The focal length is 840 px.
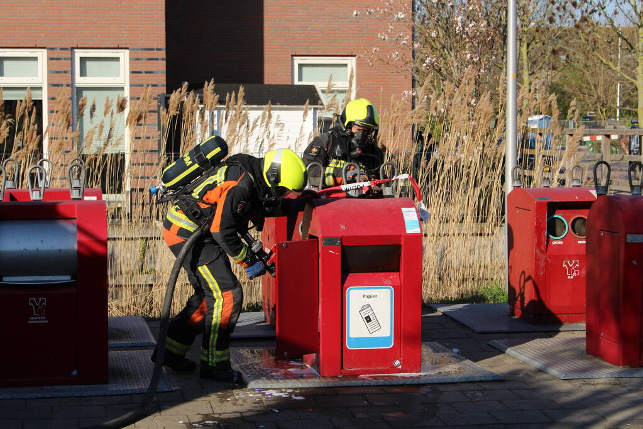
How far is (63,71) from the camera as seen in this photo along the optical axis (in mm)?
17266

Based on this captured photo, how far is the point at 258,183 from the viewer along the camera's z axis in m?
6.10

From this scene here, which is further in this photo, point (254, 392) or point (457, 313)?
point (457, 313)

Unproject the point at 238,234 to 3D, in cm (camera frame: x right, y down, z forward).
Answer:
(-63, 15, 633)

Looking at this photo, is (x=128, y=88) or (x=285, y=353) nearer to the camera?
(x=285, y=353)

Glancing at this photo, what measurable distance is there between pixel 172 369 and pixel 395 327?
67.8 inches

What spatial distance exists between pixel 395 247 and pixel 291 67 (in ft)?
48.8

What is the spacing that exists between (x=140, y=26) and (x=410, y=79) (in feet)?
22.9

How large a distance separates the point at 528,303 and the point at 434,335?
1.06 m

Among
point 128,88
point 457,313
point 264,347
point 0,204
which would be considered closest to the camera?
point 0,204

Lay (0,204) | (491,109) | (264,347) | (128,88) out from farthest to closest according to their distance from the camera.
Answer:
(128,88), (491,109), (264,347), (0,204)

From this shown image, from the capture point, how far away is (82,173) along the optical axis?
6418 mm

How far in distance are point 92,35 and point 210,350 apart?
41.8 ft

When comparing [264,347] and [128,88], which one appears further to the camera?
[128,88]

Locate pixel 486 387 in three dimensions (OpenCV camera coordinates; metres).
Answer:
(1.18, 1.24, 6.01)

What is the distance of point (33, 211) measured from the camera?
5.73 m

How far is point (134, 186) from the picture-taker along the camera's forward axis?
9930 mm

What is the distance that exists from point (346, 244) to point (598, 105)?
33.9 m

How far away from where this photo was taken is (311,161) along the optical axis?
7402 millimetres

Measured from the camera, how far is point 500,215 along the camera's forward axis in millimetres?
10461

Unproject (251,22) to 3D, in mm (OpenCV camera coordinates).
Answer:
(-1723, -4692, 20531)

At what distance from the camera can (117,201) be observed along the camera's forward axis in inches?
382

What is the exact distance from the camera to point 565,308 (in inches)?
317
